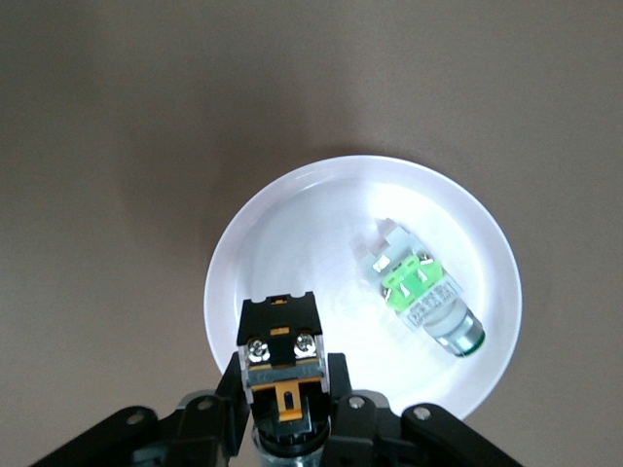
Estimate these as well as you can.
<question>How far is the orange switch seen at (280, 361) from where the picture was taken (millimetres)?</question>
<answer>121 millimetres.</answer>
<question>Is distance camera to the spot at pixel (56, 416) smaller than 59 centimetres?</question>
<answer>Yes.</answer>
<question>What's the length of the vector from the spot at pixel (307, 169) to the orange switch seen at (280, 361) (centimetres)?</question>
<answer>11.5 centimetres.</answer>
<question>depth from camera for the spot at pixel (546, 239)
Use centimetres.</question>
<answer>22.4 centimetres.</answer>
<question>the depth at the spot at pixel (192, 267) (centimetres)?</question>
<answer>23.6 centimetres.</answer>
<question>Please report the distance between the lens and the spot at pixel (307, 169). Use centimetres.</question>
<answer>20.6 centimetres.</answer>
